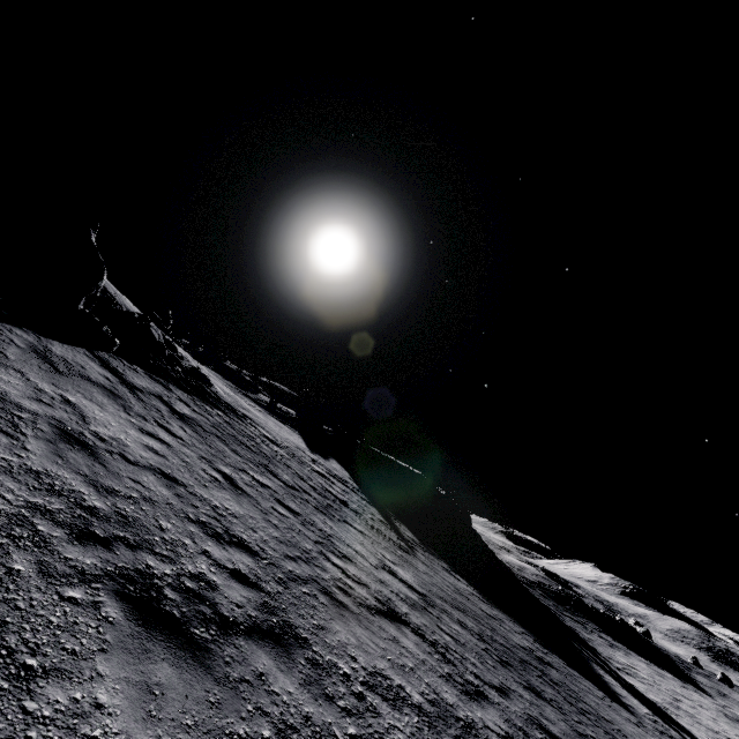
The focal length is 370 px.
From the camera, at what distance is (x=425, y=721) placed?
5586 mm

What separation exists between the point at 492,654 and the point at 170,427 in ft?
37.6

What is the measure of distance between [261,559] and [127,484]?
2.75 meters

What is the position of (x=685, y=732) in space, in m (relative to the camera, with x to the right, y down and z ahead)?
(14.93, 17.17, 17.47)

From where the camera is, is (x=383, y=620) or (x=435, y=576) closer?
(x=383, y=620)

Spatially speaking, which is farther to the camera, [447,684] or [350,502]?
[350,502]

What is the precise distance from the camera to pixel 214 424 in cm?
1485

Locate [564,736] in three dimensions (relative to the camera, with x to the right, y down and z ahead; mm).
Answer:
(4443, 8372, 8438)

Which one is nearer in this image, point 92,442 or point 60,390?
point 92,442

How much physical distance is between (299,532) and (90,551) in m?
5.83

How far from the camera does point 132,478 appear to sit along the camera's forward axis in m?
6.70

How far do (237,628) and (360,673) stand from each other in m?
2.19

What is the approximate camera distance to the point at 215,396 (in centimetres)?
2053

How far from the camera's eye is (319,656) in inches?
212

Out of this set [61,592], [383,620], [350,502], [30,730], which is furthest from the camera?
[350,502]

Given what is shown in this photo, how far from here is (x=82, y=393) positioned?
29.5 feet

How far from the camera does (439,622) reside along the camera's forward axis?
1019cm

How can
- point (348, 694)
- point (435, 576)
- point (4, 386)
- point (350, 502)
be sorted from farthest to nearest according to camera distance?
1. point (350, 502)
2. point (435, 576)
3. point (4, 386)
4. point (348, 694)

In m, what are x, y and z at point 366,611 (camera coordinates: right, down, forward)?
(-0.06, 5.14, 7.85)

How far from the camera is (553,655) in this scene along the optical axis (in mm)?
15922

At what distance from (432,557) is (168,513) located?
16.1 meters

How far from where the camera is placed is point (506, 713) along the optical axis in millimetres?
7637

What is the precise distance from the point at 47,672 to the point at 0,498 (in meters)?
2.39
